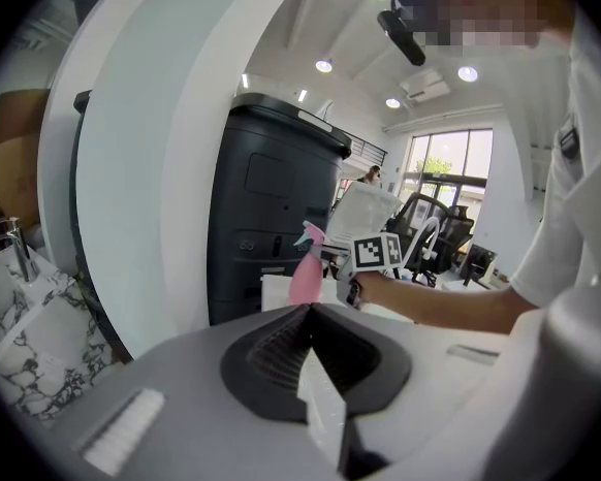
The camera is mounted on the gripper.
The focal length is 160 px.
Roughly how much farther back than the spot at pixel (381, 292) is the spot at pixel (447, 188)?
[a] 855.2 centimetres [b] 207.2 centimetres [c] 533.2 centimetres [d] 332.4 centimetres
d
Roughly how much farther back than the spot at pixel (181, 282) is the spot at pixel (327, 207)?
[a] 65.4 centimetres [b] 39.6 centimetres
b
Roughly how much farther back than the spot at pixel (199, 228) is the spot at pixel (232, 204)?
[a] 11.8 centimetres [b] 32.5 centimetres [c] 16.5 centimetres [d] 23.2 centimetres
a
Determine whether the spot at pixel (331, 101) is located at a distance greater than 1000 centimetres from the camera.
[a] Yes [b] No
b
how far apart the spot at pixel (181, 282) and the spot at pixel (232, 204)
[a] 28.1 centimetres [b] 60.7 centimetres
a
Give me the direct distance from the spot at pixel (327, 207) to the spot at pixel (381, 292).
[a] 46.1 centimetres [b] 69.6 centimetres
a
